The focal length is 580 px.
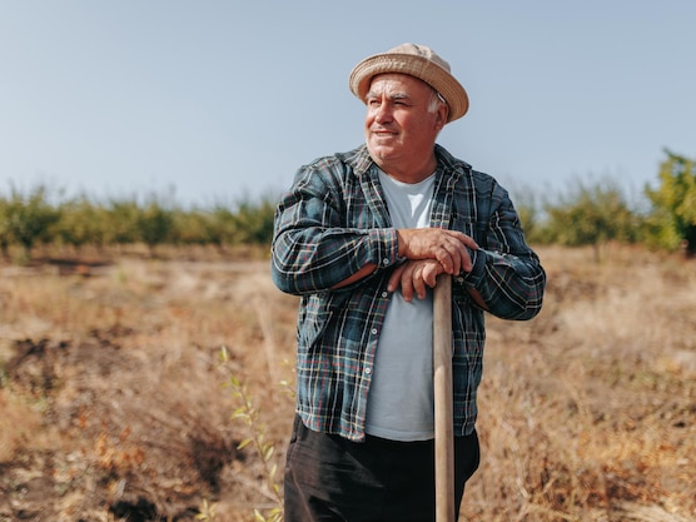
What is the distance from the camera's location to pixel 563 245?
1833 centimetres

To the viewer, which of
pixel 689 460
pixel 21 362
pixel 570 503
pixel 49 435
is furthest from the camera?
pixel 21 362

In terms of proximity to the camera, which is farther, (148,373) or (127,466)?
(148,373)

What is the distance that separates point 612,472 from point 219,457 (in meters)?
2.34

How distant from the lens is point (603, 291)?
1083cm

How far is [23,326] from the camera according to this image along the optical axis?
739cm

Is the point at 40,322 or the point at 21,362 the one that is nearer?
the point at 21,362

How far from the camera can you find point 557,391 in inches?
181

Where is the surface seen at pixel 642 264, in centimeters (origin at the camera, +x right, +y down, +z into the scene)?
(735, 9, 1439)

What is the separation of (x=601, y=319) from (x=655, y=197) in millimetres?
7948

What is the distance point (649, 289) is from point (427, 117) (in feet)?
29.1

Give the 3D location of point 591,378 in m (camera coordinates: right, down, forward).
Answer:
(2.35, 1.13, 5.57)

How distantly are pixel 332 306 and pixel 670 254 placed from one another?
50.9 ft

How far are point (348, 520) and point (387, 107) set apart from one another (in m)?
1.23

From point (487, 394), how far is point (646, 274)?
30.7 feet

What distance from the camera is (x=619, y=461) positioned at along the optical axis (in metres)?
3.27

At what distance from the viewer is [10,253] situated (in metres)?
17.6

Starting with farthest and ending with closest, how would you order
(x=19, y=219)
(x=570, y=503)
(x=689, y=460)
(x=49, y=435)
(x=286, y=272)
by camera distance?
1. (x=19, y=219)
2. (x=49, y=435)
3. (x=689, y=460)
4. (x=570, y=503)
5. (x=286, y=272)

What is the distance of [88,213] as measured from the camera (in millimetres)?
20932

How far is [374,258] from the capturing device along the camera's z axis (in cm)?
163

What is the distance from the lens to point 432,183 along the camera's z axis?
190 cm

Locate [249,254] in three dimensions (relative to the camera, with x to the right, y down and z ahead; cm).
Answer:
(-381, -24, 2283)

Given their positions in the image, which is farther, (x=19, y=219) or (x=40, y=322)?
(x=19, y=219)
